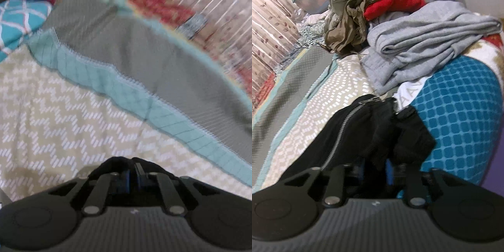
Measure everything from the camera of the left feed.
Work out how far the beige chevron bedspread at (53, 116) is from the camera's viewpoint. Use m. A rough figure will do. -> 0.24 metres
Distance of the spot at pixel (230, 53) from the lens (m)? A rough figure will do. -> 0.60 metres
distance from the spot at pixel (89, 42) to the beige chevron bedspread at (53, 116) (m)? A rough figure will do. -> 0.24 metres
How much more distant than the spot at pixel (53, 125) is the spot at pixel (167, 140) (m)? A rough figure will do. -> 0.06 metres
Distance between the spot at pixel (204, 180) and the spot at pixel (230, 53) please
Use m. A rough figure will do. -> 0.77 metres
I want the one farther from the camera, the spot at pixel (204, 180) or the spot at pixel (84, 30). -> the spot at pixel (84, 30)
